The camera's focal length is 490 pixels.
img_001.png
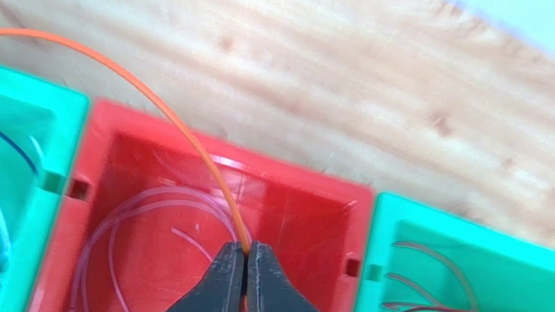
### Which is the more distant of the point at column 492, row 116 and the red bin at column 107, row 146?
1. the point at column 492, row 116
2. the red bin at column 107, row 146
1

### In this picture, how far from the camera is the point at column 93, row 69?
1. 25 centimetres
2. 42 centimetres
1

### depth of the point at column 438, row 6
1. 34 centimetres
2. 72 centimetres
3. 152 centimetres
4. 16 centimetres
1

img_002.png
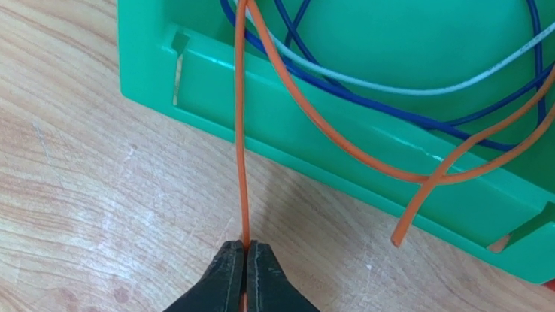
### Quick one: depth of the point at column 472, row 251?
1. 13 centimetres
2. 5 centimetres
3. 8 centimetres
1

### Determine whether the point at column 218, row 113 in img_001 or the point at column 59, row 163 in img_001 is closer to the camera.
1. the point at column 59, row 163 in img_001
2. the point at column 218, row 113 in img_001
1

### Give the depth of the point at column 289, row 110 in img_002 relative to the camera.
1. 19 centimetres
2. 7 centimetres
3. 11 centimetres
3

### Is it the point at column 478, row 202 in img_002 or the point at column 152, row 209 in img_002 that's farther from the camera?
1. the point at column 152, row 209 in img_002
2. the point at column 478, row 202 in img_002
1

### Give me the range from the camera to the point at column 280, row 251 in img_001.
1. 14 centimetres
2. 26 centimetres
2

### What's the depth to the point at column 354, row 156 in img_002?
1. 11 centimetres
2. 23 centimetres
1

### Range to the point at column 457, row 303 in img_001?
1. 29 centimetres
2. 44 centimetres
1

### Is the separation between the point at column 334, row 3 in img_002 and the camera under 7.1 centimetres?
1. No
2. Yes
1

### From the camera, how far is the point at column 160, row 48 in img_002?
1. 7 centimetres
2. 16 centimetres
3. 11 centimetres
3

